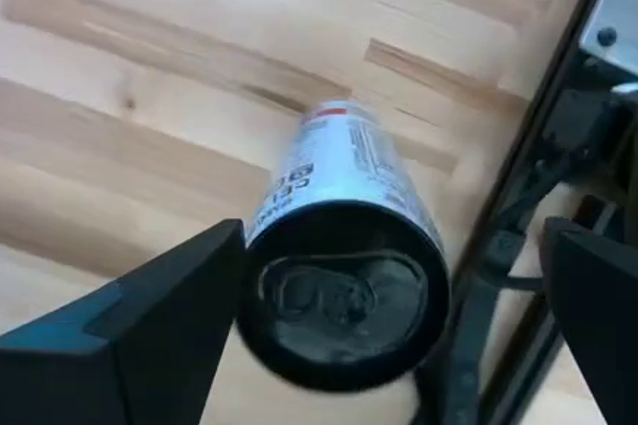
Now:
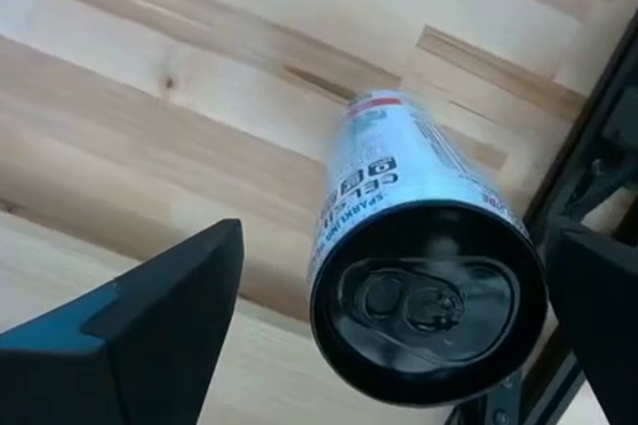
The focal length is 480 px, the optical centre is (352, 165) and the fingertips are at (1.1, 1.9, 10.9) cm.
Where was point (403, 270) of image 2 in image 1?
[315, 267]
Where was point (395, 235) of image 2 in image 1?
[304, 234]
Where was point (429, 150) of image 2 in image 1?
[350, 155]
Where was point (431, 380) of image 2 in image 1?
[352, 369]
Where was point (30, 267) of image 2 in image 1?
out of view
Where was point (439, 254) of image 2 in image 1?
[347, 250]
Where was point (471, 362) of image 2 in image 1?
[387, 351]
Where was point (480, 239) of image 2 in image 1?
[384, 235]
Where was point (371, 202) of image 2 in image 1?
[283, 206]
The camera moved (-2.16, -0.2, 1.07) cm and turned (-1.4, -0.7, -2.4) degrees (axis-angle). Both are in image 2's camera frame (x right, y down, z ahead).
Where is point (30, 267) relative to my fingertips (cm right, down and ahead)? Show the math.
Same point in image 1: out of view, so can't triangulate
Depth by eye: about 22.9 cm
Right of the camera: about -15.6 cm
Down from the camera: about 4.9 cm
Offset = (right, down, depth) - fingertips = (-15.6, 4.9, 22.9) - (1.1, 1.9, 10.9) = (-16.7, 3.0, 12.0) cm
Would closing now pinch that exact spot? no
